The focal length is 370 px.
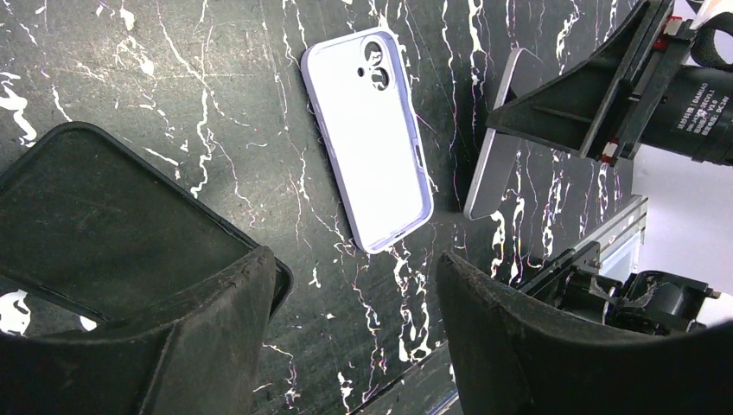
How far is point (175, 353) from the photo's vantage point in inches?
2.72

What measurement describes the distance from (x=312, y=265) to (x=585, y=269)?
0.450 meters

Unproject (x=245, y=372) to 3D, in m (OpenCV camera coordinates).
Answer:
(-0.035, 0.049, 0.112)

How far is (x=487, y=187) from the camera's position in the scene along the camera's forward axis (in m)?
0.339

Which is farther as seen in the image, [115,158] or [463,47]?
[463,47]

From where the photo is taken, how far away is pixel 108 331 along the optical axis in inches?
2.60

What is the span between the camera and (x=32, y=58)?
0.158 metres

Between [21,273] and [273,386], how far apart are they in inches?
6.39

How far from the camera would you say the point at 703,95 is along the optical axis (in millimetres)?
233

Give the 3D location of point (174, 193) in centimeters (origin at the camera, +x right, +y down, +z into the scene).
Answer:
(-9.8, -1.0, 19.7)

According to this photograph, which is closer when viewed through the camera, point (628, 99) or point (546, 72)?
point (628, 99)

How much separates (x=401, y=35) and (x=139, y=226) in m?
0.216

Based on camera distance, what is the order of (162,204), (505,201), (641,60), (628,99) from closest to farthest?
1. (162,204)
2. (641,60)
3. (628,99)
4. (505,201)

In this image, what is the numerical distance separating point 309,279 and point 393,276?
0.082 meters

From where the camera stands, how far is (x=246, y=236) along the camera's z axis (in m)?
0.220

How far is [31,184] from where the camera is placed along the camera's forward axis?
163mm

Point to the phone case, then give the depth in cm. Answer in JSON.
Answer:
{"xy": [370, 156], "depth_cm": 27.5}

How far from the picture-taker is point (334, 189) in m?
0.264
